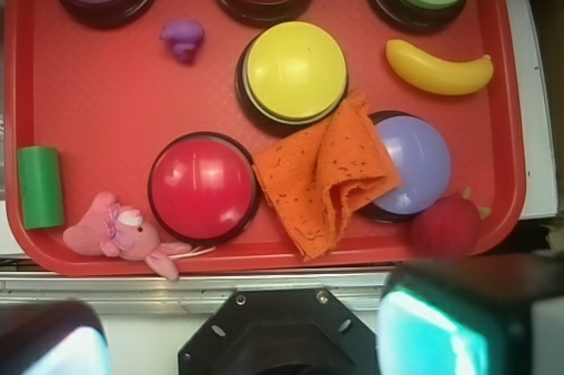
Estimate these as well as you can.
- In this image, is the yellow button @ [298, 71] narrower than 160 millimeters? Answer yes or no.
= Yes
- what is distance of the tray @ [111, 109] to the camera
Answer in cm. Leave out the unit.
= 29.3
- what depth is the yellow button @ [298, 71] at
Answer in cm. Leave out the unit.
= 26.1
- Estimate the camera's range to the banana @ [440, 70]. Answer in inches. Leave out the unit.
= 10.9
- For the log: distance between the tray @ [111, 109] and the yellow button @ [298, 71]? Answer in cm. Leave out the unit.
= 15.1
